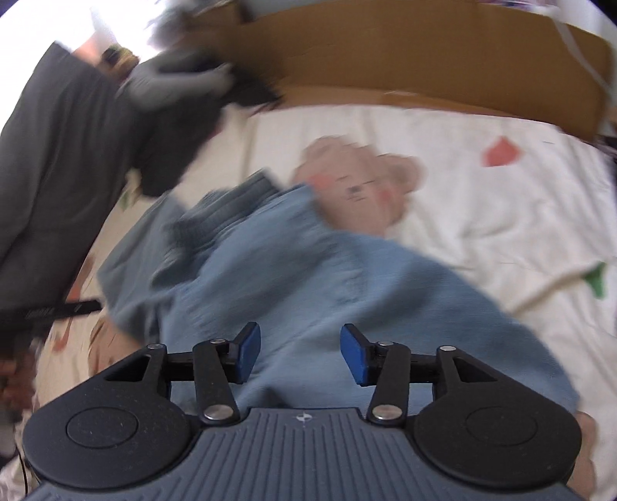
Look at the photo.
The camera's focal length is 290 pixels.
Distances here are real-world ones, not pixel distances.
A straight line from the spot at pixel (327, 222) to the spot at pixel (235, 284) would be one hundred sixty millimetres long.
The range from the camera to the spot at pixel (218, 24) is five hundred twelve millimetres.
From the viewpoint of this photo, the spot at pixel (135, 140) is five hundred fifty-six millimetres away.
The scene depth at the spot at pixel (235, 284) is two hundred sixty-three millimetres.
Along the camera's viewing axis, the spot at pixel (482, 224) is two hundred ninety-seven millimetres out.
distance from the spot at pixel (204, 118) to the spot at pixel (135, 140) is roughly two hundred eleven millimetres
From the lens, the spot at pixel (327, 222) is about three hundred seventy millimetres away.
